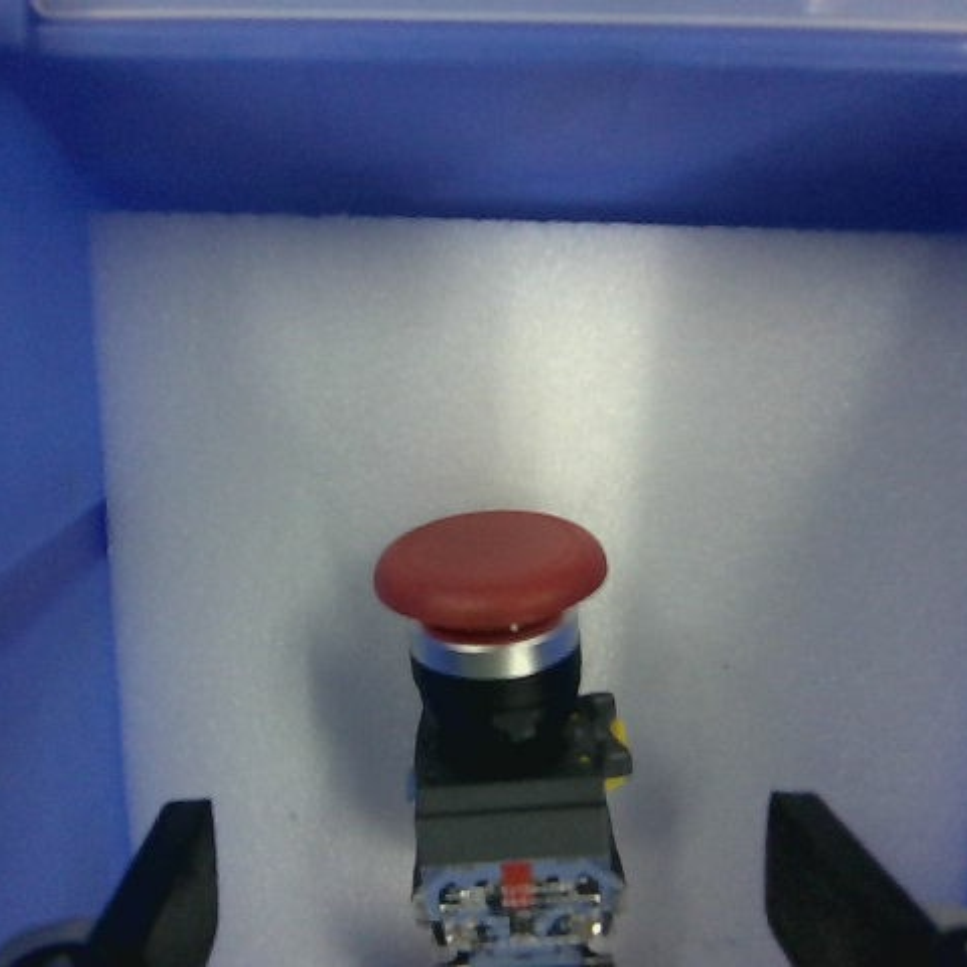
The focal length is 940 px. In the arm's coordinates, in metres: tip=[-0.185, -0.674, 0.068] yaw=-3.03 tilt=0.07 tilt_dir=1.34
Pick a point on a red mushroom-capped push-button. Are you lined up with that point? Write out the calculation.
Red mushroom-capped push-button: pixel (490, 575)
Going straight down, the gripper lands at: (486, 820)
Error right in the image ~ 0.001 m
Error up in the image ~ 0.044 m
Image right, in the arm's axes = (cos(yaw), sin(yaw)) = (cos(-3.03), sin(-3.03)) = (-0.994, -0.111)
Image up, in the arm's axes = (-sin(yaw), cos(yaw)) = (0.111, -0.994)
Move = error right * image right + error up * image up = 0.001 * (-0.994, -0.111) + 0.044 * (0.111, -0.994) = (0.004, -0.044) m
New position = tip + move = (-0.185, -0.674) + (0.004, -0.044) = (-0.181, -0.718) m
Distance to move = sqrt(0.004**2 + (-0.044)**2) = 0.044 m
Lined up (within 0.02 m)? 0.044 >= 0.02, so no
